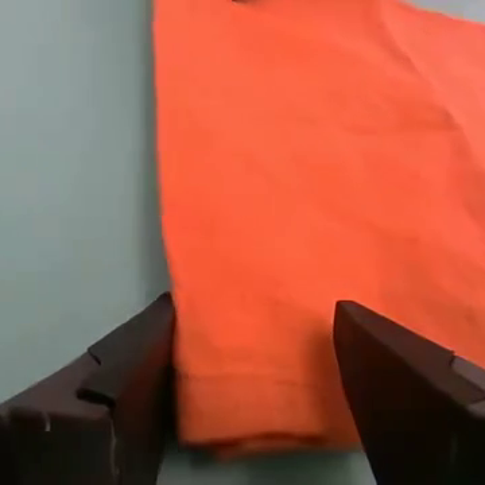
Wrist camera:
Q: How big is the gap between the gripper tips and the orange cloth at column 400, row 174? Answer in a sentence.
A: It measures 8 cm.
